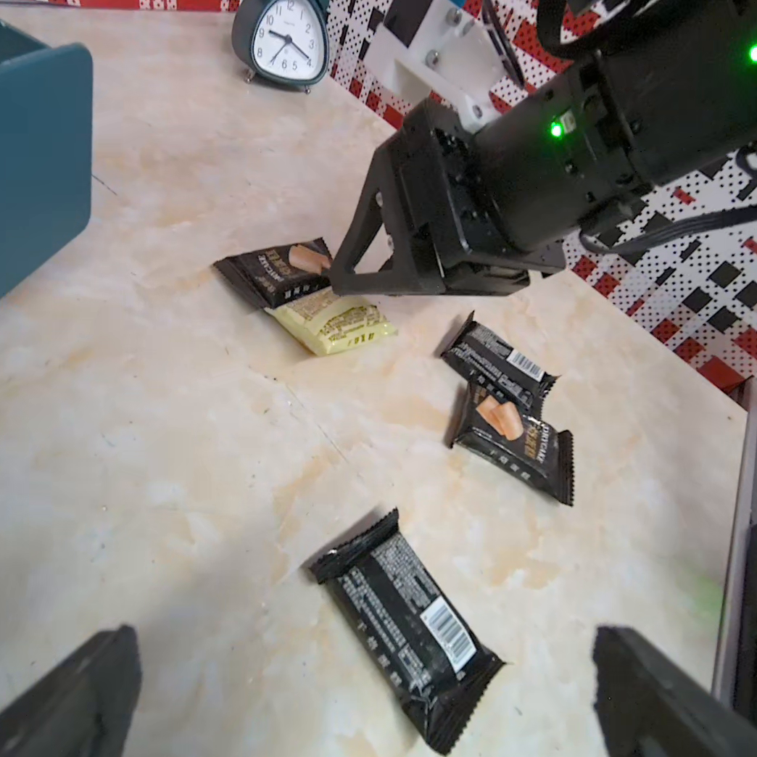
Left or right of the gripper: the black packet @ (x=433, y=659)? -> right
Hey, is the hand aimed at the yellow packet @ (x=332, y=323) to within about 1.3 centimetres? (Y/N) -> N
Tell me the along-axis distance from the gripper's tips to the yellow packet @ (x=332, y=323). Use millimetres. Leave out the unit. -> 211
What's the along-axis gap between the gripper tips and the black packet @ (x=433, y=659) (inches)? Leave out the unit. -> 3.0
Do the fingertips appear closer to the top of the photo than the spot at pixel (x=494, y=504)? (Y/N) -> N
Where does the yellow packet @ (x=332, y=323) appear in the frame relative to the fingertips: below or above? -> above
